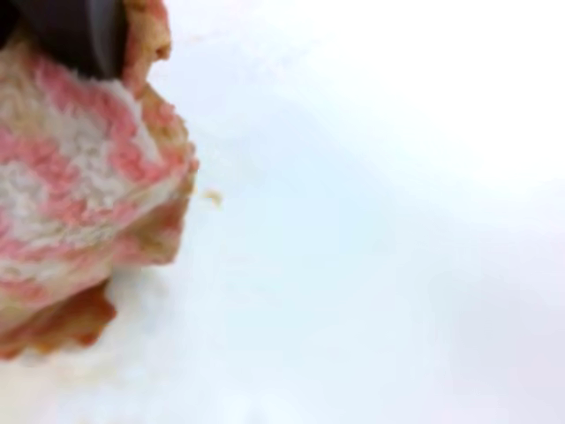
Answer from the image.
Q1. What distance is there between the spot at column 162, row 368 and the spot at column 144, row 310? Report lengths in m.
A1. 0.020 m.

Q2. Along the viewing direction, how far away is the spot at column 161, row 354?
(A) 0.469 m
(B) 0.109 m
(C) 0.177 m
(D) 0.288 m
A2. C

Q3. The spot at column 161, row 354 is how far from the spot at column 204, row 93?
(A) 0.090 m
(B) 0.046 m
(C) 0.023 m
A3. A

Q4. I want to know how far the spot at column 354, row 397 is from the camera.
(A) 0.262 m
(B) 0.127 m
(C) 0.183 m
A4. C

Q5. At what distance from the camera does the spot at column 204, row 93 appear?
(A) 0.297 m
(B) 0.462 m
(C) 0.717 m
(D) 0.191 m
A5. D

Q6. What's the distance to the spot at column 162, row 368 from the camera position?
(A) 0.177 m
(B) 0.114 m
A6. A

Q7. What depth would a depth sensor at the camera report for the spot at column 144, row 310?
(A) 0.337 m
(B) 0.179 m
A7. B

